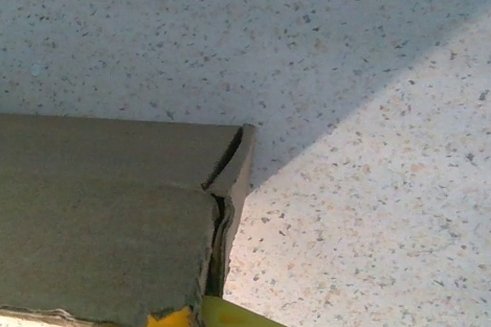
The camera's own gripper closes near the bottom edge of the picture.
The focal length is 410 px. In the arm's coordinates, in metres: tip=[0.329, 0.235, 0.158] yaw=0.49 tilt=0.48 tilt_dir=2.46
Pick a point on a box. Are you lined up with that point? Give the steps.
Box: at (70, 220)
Spot straight below the gripper: (247, 224)
Error right in the image ≈ -0.030 m
Error up in the image ≈ 0.023 m
Image right, in the arm's axes = (cos(yaw), sin(yaw)) = (cos(0.49), sin(0.49)) = (0.882, 0.471)
Image up, in the arm's axes = (-sin(yaw), cos(yaw)) = (-0.471, 0.882)
Move = error right × image right + error up × image up = -0.030 × (0.882, 0.471) + 0.023 × (-0.471, 0.882) = (-0.037, 0.006) m
New position = tip + move = (0.329, 0.235) + (-0.037, 0.006) = (0.292, 0.241) m
Distance to move = √((-0.037)² + 0.006²) = 0.037 m
Lined up (within 0.02 m)? 0.037 ≥ 0.02, so no
